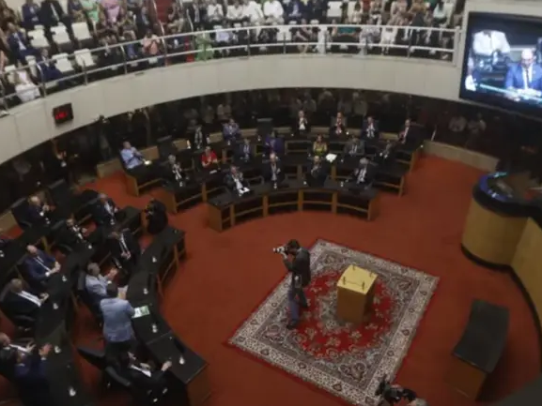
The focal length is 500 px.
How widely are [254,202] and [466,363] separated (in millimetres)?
5809

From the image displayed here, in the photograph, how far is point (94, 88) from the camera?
39.2 ft

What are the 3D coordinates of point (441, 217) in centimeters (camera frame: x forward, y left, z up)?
(1121, -376, -33)

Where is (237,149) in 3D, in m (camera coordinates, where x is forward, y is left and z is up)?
(12.65, 0.86, 1.32)

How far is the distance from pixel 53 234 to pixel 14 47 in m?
4.80

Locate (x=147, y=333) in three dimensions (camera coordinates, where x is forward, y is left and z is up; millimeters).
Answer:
(7144, 1795, -1890)

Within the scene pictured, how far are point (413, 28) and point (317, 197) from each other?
438 cm

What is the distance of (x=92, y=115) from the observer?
39.7 feet

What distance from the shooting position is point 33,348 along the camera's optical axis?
6.38 m

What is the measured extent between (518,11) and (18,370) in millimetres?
10556

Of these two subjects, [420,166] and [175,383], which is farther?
[420,166]

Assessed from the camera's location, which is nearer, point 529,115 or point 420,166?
point 529,115

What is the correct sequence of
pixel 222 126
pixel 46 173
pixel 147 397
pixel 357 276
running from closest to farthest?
pixel 147 397 → pixel 357 276 → pixel 46 173 → pixel 222 126

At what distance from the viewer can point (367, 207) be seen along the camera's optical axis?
1108 cm

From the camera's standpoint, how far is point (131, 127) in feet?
44.5

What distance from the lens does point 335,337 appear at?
8.07m

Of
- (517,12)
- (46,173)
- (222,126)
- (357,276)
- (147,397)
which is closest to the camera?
(147,397)

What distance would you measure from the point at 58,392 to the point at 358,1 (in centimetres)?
1254

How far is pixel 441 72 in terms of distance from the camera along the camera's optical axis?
12216 millimetres

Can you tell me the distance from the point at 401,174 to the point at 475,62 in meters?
2.84

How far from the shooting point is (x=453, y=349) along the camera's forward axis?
23.9 feet

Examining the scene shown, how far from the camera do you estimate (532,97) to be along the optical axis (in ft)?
34.1

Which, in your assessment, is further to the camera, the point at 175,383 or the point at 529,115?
the point at 529,115
